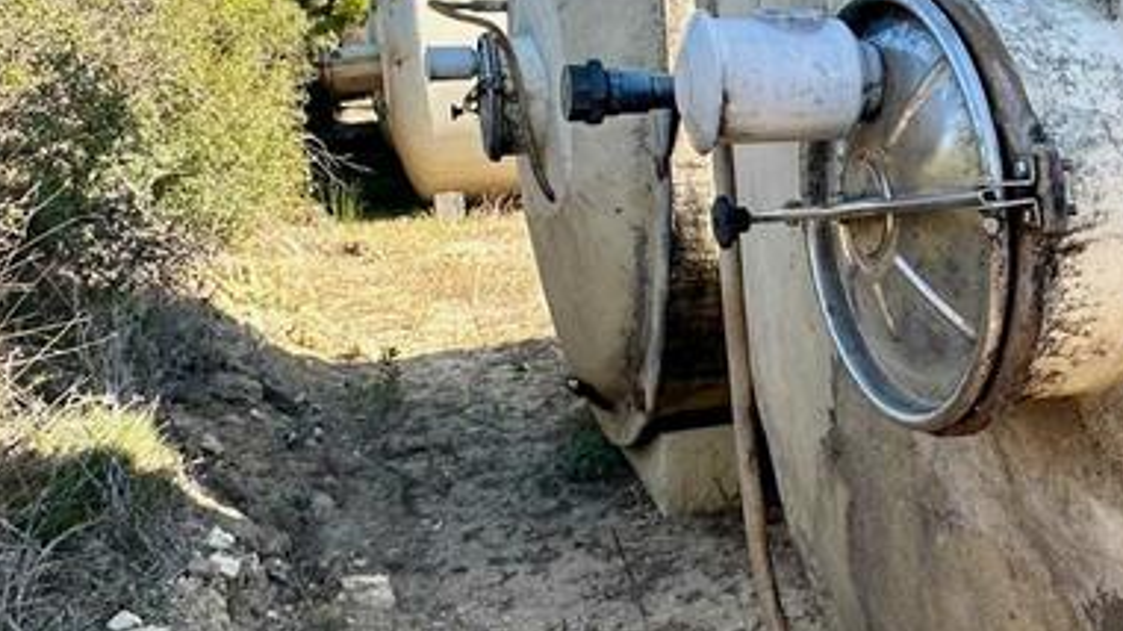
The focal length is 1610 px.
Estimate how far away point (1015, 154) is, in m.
1.40
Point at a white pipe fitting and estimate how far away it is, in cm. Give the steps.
Pixel: (773, 78)
Edge pixels: (676, 81), (882, 75)
Size in the image = sqrt((882 - 676)^2 + (81 - 75)^2) = 206 px
Physical size: about 20.0 cm
Distance from the camera = focal length * physical size / size in the image = 1610 * 20.0 / 206 = 156.3 cm
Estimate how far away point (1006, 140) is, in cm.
140.7
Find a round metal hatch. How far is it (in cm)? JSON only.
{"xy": [935, 252], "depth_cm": 153.9}
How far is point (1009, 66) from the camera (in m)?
1.45
